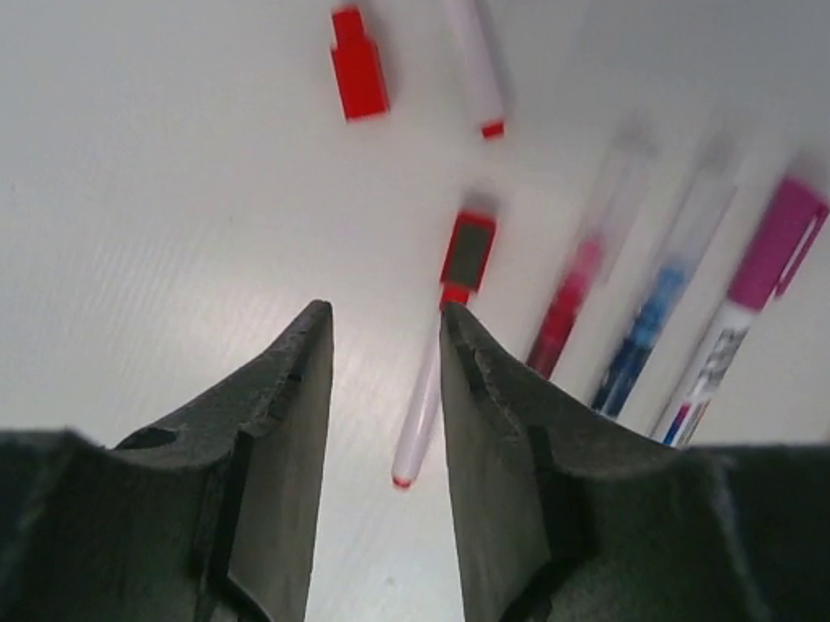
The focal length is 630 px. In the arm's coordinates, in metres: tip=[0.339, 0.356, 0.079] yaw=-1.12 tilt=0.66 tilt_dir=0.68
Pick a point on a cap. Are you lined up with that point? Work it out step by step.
Cap: pixel (798, 212)
Where the gripper would land if it went straight down: (418, 239)
Gap right in the image ≈ 0.112 m
Gap up in the image ≈ 0.016 m
Image right, in the arm's axes = (cos(yaw), sin(yaw)) = (cos(-1.12), sin(-1.12)) = (0.436, -0.900)
Image up, in the arm's axes = (-sin(yaw), cos(yaw)) = (0.900, 0.436)
Move = gap right × image right + gap up × image up = 0.112 × (0.436, -0.900) + 0.016 × (0.900, 0.436) = (0.063, -0.094) m
Target = tip + move = (0.339, 0.356) + (0.063, -0.094) = (0.402, 0.262) m
Distance to move = √(0.063² + (-0.094)²) = 0.113 m
Lined up (within 0.02 m)? 0.113 ≥ 0.02, so no
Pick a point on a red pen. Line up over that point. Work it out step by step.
Red pen: pixel (619, 193)
Where the gripper would land if it went straight down: (418, 239)
Gap right in the image ≈ 0.062 m
Gap up in the image ≈ 0.019 m
Image right, in the arm's axes = (cos(yaw), sin(yaw)) = (cos(-1.12), sin(-1.12)) = (0.436, -0.900)
Image up, in the arm's axes = (-sin(yaw), cos(yaw)) = (0.900, 0.436)
Move = gap right × image right + gap up × image up = 0.062 × (0.436, -0.900) + 0.019 × (0.900, 0.436) = (0.044, -0.048) m
Target = tip + move = (0.339, 0.356) + (0.044, -0.048) = (0.383, 0.308) m
Distance to move = √(0.044² + (-0.048)²) = 0.065 m
Already lined up (within 0.02 m)? 0.065 ≥ 0.02, so no
